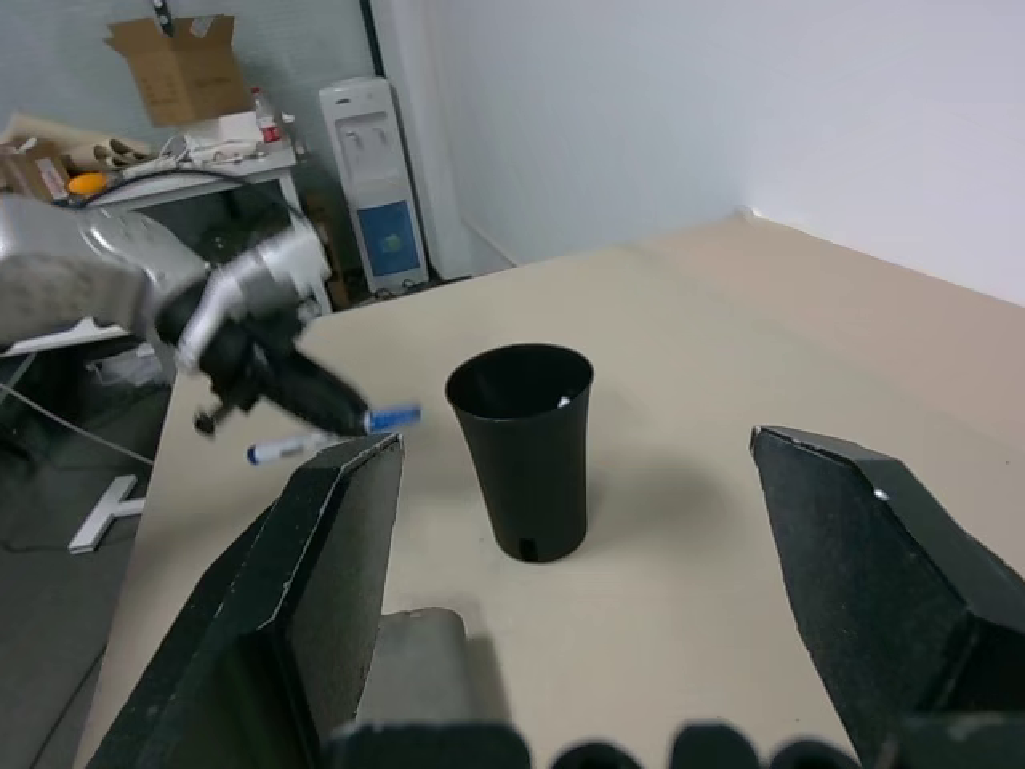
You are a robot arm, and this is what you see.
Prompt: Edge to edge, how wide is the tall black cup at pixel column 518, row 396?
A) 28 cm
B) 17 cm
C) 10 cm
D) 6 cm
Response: D) 6 cm

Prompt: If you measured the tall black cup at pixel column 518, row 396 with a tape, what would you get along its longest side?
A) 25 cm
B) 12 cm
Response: B) 12 cm

